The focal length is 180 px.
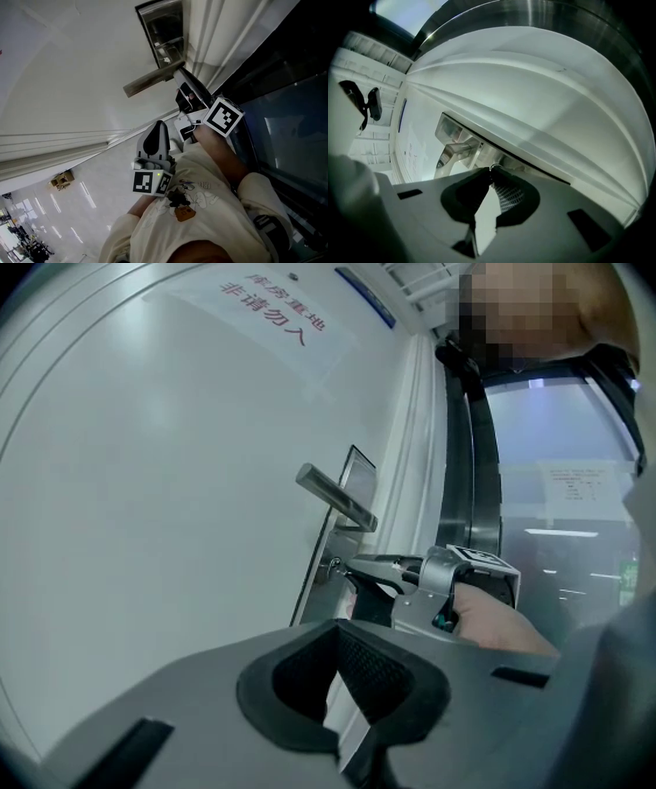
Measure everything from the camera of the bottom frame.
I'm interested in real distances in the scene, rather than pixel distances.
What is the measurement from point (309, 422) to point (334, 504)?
0.14 m

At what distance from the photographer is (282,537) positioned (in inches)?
8.53

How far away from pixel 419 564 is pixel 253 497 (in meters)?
0.20

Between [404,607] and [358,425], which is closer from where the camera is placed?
[404,607]

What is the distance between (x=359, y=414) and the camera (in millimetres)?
304

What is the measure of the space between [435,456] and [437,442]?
0.08m

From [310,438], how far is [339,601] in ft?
0.82

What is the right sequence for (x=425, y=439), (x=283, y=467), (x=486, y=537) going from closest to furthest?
(x=283, y=467) → (x=425, y=439) → (x=486, y=537)

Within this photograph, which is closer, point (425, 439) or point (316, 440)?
point (316, 440)

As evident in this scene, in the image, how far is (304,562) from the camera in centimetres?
23.7

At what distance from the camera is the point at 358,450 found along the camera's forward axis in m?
0.30

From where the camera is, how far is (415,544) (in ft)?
1.08

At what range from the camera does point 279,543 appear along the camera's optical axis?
0.705 feet

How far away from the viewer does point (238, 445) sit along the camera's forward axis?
0.591 feet

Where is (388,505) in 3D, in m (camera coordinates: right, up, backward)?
(0.109, 0.037, -0.307)

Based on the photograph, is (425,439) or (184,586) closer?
(184,586)

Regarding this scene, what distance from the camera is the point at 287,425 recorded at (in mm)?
217

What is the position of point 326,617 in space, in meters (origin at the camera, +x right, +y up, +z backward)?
(-0.004, -0.139, -0.248)

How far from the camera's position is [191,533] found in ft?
0.50

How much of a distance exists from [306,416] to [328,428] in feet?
0.14

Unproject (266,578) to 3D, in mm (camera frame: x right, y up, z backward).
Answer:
(-76, -63, -202)

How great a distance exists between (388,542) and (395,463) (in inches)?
6.26

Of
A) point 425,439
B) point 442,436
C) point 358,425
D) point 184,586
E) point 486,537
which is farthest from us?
point 442,436
